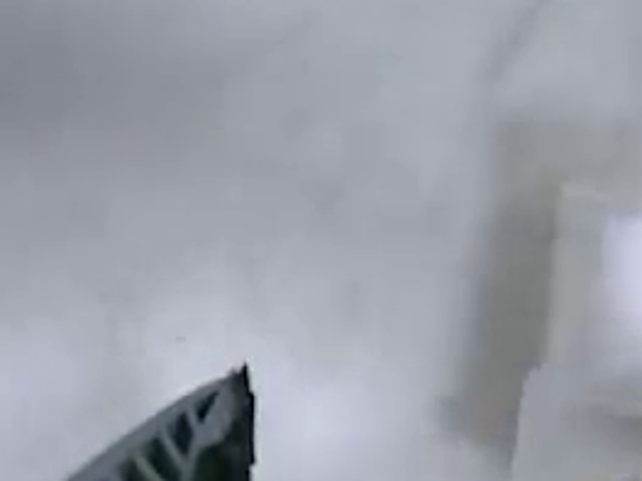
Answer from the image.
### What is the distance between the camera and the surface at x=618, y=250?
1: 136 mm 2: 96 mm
1

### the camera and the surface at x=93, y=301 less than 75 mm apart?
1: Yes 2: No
2

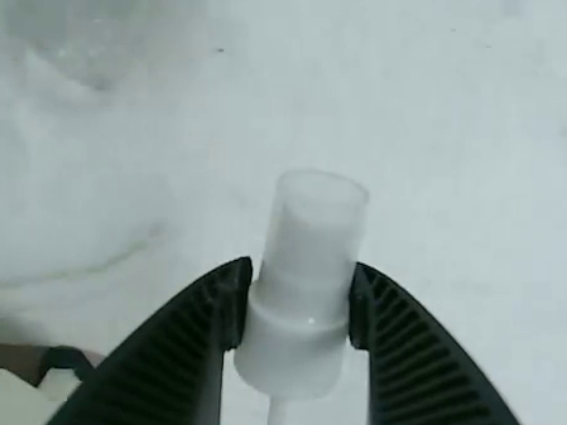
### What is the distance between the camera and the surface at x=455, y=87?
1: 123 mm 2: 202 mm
2

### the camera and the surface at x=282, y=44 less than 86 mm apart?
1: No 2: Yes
1

